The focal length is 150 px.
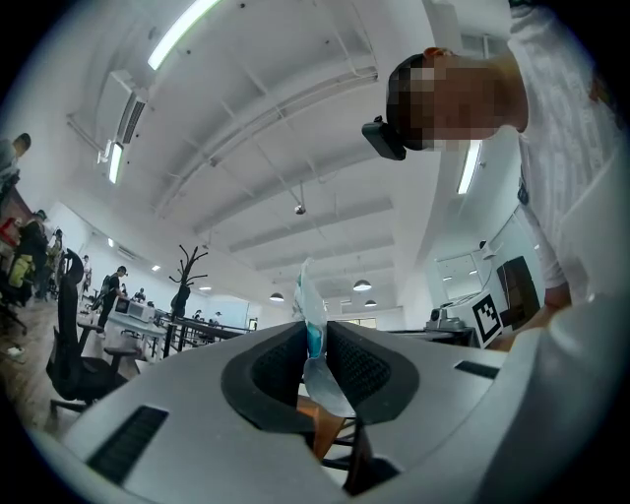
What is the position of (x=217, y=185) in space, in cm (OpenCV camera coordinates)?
(-220.6, -150.0, 290.1)

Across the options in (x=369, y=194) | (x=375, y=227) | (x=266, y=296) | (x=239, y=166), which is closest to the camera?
(x=239, y=166)

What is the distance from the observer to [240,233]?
4.606 metres

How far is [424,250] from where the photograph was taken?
237.7cm

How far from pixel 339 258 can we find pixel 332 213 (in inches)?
88.46

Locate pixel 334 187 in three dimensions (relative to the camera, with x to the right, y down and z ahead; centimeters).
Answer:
(47.8, -146.2, 325.2)

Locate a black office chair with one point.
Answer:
(69, 345)

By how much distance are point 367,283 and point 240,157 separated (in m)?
4.782

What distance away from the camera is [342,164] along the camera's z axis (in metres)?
2.699

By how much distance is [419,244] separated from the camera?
2307 mm

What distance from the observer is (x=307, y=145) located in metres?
2.371

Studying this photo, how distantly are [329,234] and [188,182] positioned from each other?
154.59 inches

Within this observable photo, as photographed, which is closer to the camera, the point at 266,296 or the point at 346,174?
the point at 346,174

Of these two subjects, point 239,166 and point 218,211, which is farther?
point 218,211

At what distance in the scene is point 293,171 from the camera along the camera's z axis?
282.4 centimetres

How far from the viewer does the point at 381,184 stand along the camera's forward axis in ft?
10.198

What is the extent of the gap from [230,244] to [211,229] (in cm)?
104.1

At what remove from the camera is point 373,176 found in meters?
2.949
